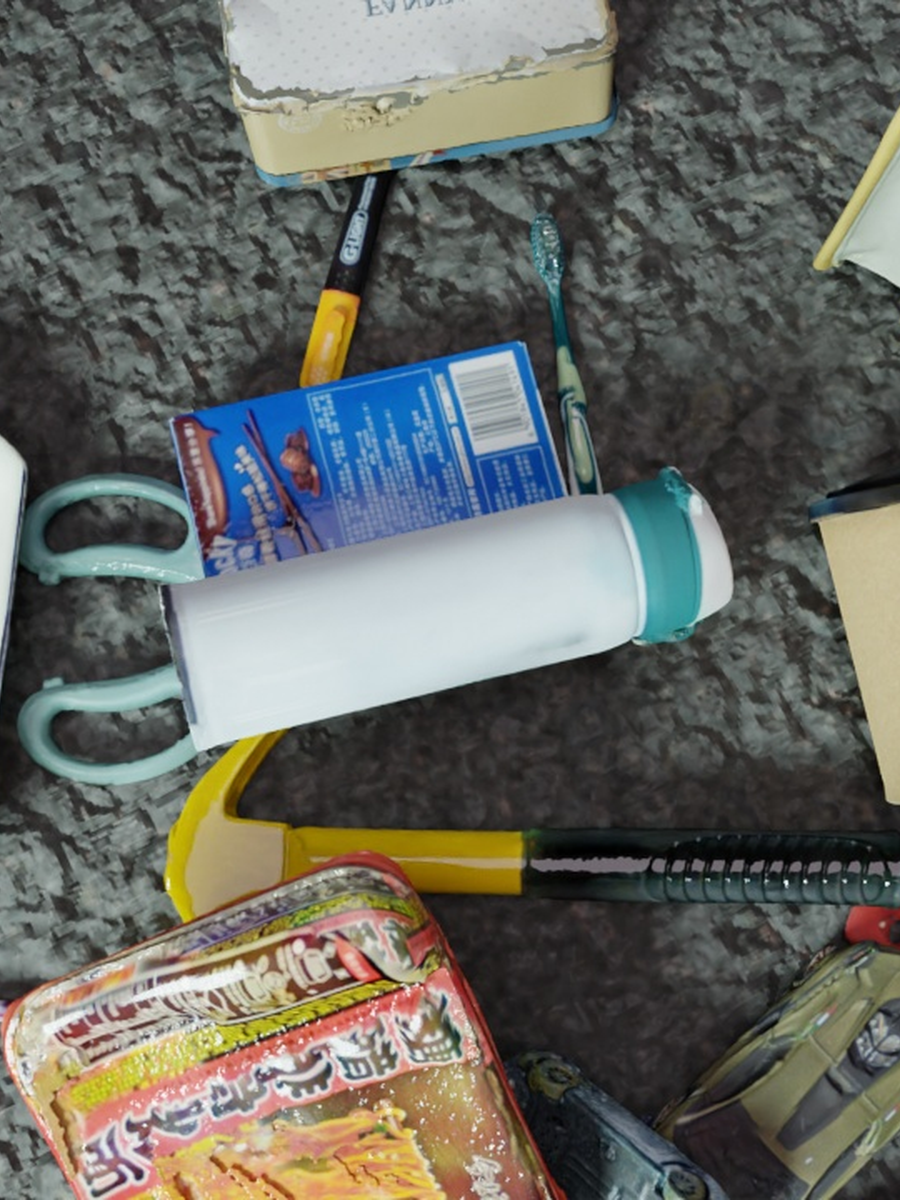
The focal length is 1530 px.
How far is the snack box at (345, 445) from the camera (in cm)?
65.4
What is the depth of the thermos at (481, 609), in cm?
61.2
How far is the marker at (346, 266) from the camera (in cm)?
68.5
